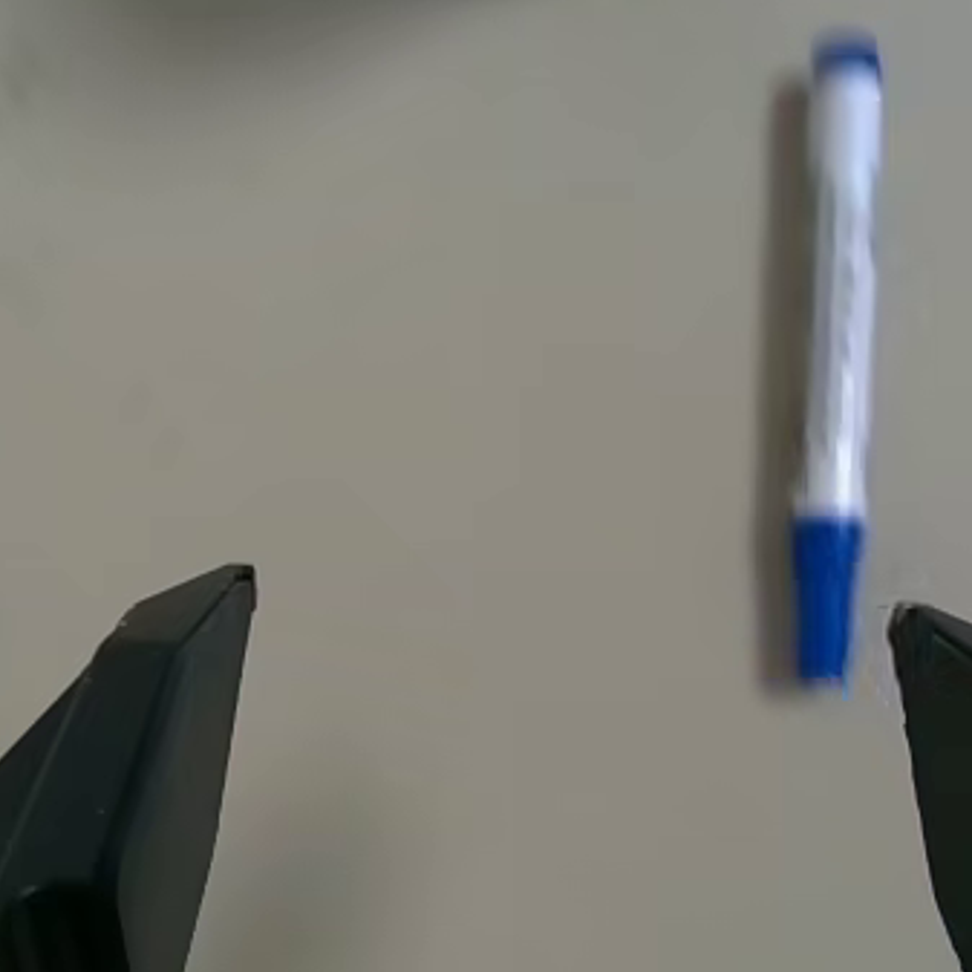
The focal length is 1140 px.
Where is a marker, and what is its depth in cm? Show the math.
Location: (849, 73)
Edges: (823, 682), (849, 37)
Span in the image = √((849 - 823)² + (682 - 37)²) = 646 px
Physical span ≈ 13.0 cm
Distance from the camera = focal length × physical span / span in the image = 1140 × 13.0 / 646 = 22.9 cm
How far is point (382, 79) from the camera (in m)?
0.26
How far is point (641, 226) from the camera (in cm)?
24.6
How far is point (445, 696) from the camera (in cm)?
24.4
